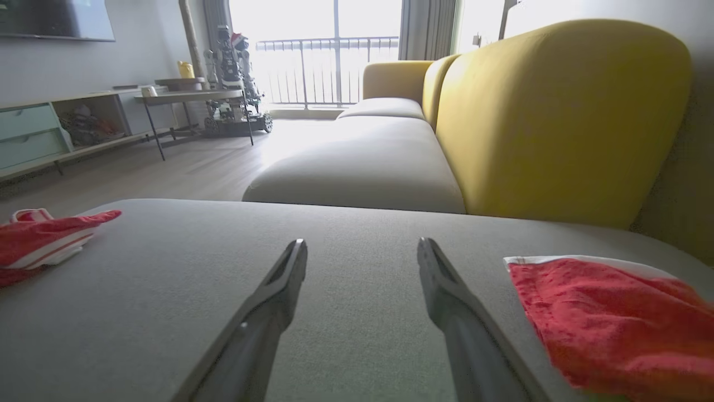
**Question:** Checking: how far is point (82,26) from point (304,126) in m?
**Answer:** 2.09m.

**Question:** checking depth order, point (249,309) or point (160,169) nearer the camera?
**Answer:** Point (249,309).

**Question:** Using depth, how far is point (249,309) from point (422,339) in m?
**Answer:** 0.20m.

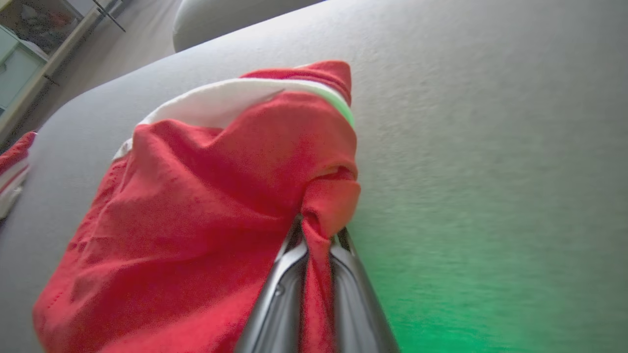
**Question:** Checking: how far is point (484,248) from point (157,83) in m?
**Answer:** 0.37m.

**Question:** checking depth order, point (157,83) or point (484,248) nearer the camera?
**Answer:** Point (484,248).

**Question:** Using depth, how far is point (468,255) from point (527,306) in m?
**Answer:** 0.03m.

